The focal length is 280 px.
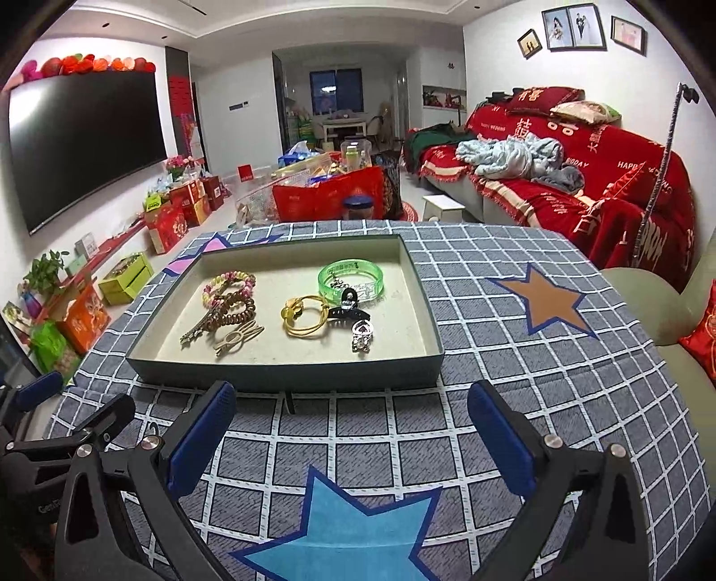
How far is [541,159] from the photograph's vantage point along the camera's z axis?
111.6 centimetres

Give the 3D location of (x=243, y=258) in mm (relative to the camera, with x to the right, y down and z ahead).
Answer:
(-150, -67, 364)

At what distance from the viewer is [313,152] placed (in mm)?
1052

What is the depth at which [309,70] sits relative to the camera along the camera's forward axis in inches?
163.77

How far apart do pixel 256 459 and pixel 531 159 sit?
5.525ft

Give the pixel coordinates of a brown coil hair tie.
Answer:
(232, 310)

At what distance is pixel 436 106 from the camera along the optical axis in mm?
3567

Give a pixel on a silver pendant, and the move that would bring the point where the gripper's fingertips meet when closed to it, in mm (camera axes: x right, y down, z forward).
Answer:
(360, 338), offset (7, -7, 117)

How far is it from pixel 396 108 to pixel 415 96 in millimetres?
1104

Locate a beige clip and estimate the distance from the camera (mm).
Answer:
(237, 340), 255 mm

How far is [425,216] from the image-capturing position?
179.0 centimetres

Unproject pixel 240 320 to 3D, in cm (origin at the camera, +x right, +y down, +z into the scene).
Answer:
(-11.4, 1.6, 27.2)

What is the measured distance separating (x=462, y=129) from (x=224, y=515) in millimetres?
3279

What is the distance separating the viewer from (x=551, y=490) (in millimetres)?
42

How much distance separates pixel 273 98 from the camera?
3521 millimetres

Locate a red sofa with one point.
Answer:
(597,158)

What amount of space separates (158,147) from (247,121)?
89.11 inches

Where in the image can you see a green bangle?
(350, 276)

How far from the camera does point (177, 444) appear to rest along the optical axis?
6.3 centimetres

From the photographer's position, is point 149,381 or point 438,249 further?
point 438,249

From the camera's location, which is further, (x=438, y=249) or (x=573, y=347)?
(x=438, y=249)

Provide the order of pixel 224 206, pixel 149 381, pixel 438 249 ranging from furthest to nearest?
pixel 224 206, pixel 438 249, pixel 149 381

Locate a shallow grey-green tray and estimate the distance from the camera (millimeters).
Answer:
[287, 372], 196 millimeters
